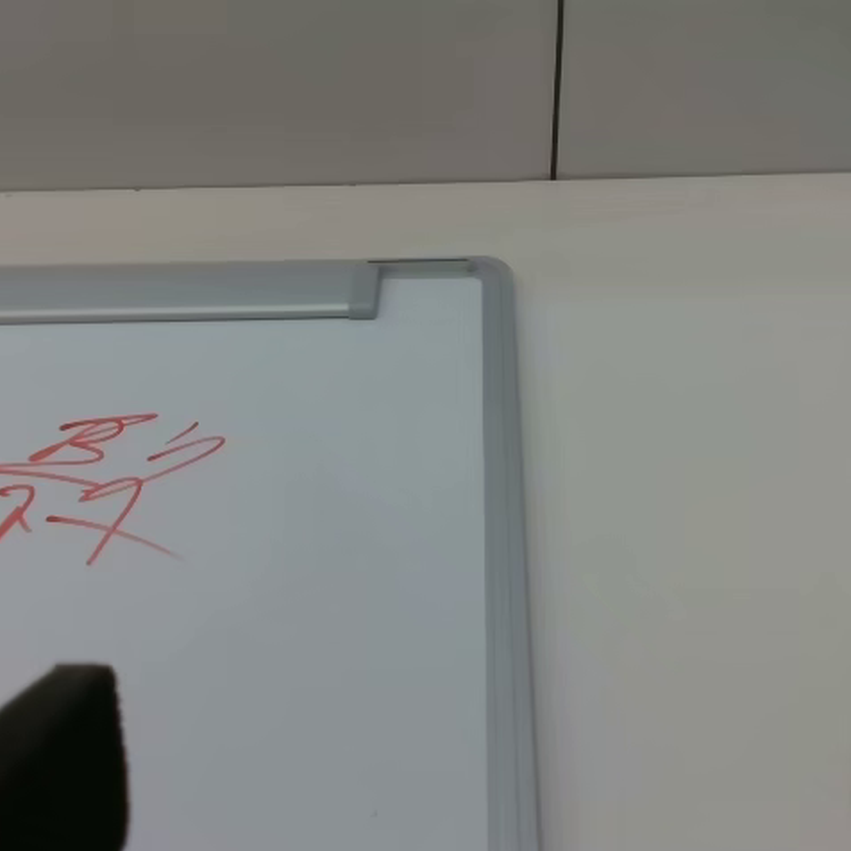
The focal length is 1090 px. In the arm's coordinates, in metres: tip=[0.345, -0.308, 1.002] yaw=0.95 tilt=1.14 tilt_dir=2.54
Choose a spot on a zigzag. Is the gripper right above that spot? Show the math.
Zigzag: pixel (90, 485)
Where the gripper would land: below the image
Gap right in the image: about -0.173 m
Gap up in the image: about 0.269 m
Image right, in the arm's axes = (cos(yaw), sin(yaw)) = (cos(0.95), sin(0.95)) = (0.582, 0.813)
Image up, in the arm's axes = (-sin(yaw), cos(yaw)) = (-0.813, 0.582)
Move = gap right * image right + gap up * image up = -0.173 * (0.582, 0.813) + 0.269 * (-0.813, 0.582) = (-0.319, 0.016) m
Goal = tip + move = (0.345, -0.308) + (-0.319, 0.016) = (0.026, -0.292) m
Length of the move = sqrt((-0.319)^2 + 0.016^2) = 0.319 m
Lined up (within 0.02 m)? 0.319 >= 0.02, so no
